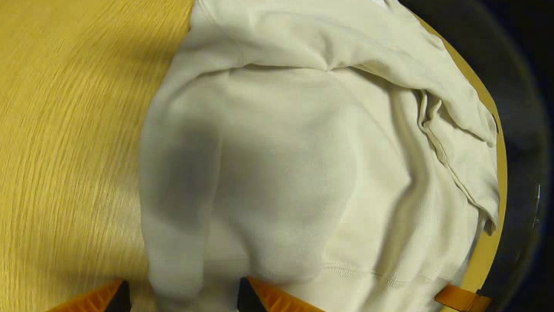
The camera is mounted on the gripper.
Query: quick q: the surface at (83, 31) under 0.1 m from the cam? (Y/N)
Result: N
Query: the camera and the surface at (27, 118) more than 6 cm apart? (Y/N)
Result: Y
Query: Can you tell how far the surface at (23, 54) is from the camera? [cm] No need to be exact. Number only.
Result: 10
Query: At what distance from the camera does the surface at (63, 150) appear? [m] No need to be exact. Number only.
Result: 0.11
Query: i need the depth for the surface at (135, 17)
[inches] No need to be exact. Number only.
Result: 6
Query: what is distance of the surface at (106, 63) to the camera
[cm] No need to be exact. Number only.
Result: 13
